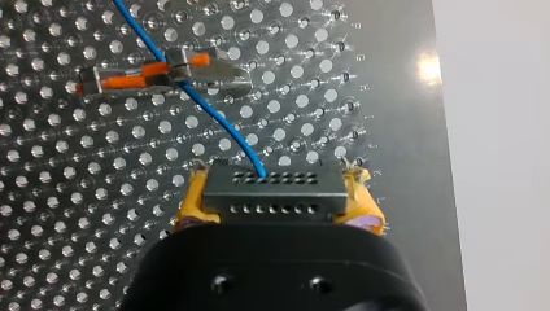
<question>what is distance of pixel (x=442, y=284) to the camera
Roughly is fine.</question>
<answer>319 mm</answer>
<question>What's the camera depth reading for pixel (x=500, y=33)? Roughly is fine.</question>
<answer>292 mm</answer>
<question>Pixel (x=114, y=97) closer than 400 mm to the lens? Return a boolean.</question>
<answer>True</answer>
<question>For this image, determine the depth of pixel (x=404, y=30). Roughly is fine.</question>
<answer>281 mm</answer>
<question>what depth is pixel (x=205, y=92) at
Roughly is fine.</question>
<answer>301 mm</answer>
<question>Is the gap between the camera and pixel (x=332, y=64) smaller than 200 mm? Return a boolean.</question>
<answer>False</answer>
